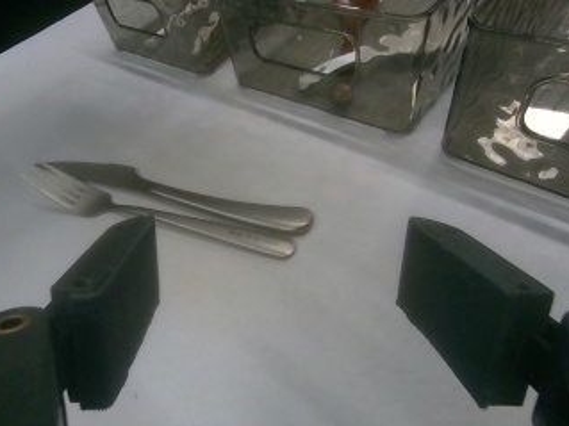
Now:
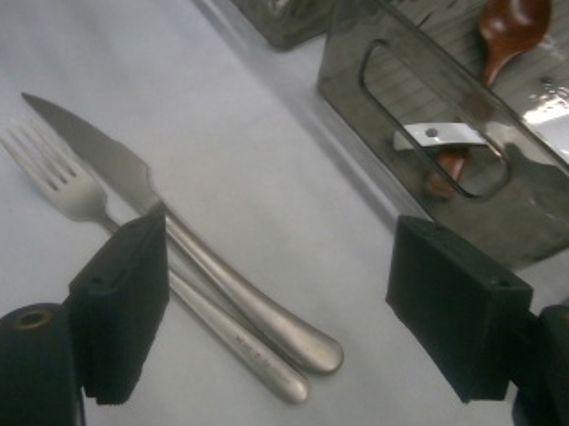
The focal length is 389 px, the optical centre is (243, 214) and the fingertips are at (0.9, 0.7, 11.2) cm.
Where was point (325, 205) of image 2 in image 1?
[268, 142]
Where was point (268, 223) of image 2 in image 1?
[231, 165]
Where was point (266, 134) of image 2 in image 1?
[213, 120]
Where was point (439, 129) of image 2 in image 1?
[327, 64]
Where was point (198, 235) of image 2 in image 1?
[182, 190]
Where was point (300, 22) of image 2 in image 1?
[213, 52]
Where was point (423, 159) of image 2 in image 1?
[326, 85]
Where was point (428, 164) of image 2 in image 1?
[330, 87]
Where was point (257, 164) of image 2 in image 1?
[212, 138]
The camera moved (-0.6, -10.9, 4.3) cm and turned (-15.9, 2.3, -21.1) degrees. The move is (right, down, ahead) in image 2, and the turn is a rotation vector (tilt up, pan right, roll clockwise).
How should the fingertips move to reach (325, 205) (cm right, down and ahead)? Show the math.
Match in image 1: (268, 142)
Lens distortion: small
With the camera's turn undone = (268, 142) rotated by (15.9, -2.3, 21.1) degrees = (301, 37)
Disparity in y = 37 - 205 = -168 px
Pixels from centre = 37 - 214 = -177 px
Depth = (focal length * move down - pixels from centre * move ahead) / disparity = (389 * (-10.9) - (-177) * 4.3) / (-168) = (-4240.1 - (-761.1)) / (-168) = -3479 / (-168) = 20.7 cm
Right of the camera = (x - centre x) * depth / focal length = (325 - 243) * 20.7 / 389 = 4.4 cm
Down from the camera = (y - centre y) * depth / focal length = (205 - 214) * 20.7 / 389 = -0.5 cm
From the fingertips = (right, down, depth) - fingertips = (4.4, -0.5, 20.7) - (0.9, 0.7, 11.2) = (3.5, -1.2, 9.5) cm
Between the fingers? no
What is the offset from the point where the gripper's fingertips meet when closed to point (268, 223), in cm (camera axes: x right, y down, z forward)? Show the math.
Match in image 1: (231, 165)
Lens distortion: small
With the camera's turn undone = (231, 165) rotated by (15.9, -2.3, 21.1) degrees = (255, 47)
Disparity in y = 47 - 223 = -176 px
Pixels from centre = 47 - 214 = -167 px
Depth = (focal length * move down - pixels from centre * move ahead) / disparity = (389 * (-10.9) - (-167) * 4.3) / (-176) = (-4240.1 - (-718.1)) / (-176) = -3522 / (-176) = 20.0 cm
Right of the camera = (x - centre x) * depth / focal length = (268 - 243) * 20.0 / 389 = 1.3 cm
Down from the camera = (y - centre y) * depth / focal length = (223 - 214) * 20.0 / 389 = 0.5 cm
From the fingertips = (right, down, depth) - fingertips = (1.3, 0.5, 20.0) - (0.9, 0.7, 11.2) = (0.4, -0.2, 8.8) cm
Between the fingers? no
